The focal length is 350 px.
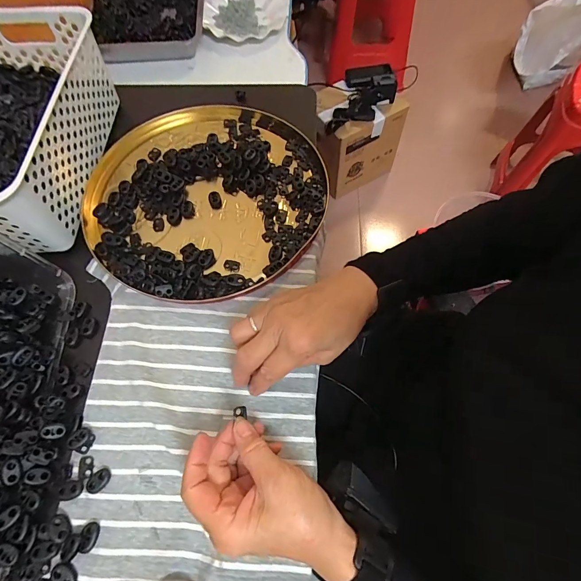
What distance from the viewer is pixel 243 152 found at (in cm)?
46.0

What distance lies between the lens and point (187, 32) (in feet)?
2.384

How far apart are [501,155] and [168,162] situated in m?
1.364

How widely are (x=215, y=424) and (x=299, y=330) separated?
0.130 metres

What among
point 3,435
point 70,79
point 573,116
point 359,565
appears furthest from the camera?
point 573,116

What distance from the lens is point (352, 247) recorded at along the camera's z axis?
1.483 meters

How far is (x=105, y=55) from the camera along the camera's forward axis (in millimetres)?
721

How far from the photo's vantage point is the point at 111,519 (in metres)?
0.305

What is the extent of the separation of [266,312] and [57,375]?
8.98 inches

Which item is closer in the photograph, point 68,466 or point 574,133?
point 68,466

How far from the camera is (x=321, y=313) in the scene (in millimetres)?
302

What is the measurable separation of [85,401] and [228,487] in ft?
0.571

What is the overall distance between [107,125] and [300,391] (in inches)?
17.54

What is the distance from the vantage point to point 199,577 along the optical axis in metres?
0.281

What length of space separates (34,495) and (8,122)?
432mm

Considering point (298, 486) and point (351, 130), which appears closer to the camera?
point (298, 486)

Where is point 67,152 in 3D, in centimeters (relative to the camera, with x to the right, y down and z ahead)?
(-25.4, -15.7, 40.5)

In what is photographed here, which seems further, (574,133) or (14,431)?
(574,133)

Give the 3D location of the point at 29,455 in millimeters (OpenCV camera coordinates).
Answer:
(-232, 147, 315)

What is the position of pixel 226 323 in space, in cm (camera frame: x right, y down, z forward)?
(-6.8, 3.5, 37.5)

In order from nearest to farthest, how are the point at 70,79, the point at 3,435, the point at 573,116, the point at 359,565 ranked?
the point at 359,565
the point at 3,435
the point at 70,79
the point at 573,116

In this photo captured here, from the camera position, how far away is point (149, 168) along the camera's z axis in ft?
1.499

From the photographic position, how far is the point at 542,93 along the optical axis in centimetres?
165.7
